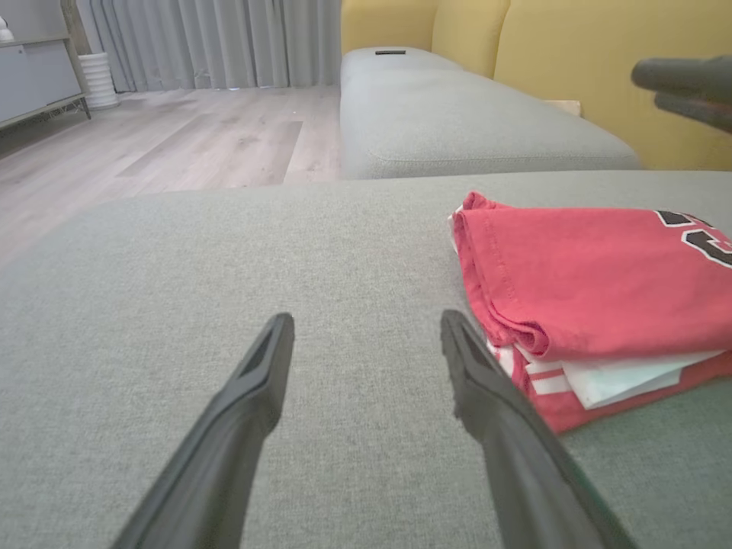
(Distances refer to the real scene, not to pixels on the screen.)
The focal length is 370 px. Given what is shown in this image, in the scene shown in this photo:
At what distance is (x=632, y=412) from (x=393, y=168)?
0.55 m

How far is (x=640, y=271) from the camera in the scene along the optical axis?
8.98 inches

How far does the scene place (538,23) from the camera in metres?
1.18

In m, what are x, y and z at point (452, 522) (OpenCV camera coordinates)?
(0.038, 0.110, 0.157)

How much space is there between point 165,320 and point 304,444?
136 mm

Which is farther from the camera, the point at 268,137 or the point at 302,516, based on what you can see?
the point at 268,137

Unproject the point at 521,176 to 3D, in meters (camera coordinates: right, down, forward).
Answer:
(0.190, -0.120, 0.460)

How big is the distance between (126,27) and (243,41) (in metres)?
1.00

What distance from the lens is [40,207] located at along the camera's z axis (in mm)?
1323

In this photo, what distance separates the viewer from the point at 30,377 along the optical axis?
0.706 ft

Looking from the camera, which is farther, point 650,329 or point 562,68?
point 562,68

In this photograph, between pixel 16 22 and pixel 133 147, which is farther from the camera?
pixel 16 22

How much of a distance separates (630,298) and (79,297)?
1.247ft

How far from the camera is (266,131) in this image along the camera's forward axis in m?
2.15

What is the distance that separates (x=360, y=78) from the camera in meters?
1.36

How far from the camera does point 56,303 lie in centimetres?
27.4

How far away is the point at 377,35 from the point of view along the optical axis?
2543 millimetres
